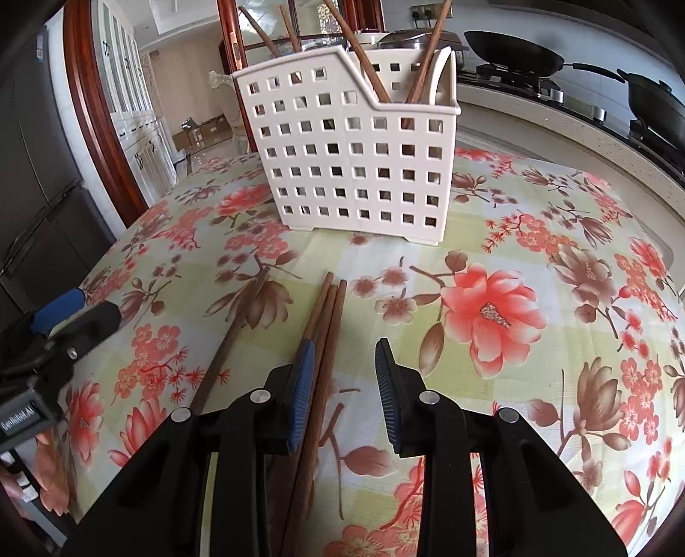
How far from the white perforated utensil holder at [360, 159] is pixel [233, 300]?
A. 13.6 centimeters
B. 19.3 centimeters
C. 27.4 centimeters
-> A.
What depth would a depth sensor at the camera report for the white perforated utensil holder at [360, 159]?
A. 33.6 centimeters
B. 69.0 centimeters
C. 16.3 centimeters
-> C.
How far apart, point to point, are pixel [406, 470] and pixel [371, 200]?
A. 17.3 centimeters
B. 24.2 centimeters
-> A.
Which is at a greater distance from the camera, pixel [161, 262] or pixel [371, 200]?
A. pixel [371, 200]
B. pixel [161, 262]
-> B.
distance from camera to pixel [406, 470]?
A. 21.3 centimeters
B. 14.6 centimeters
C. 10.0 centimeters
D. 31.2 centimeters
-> C.
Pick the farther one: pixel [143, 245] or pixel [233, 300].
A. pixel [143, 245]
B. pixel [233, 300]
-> A.
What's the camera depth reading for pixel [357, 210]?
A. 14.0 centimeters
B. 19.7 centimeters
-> B.
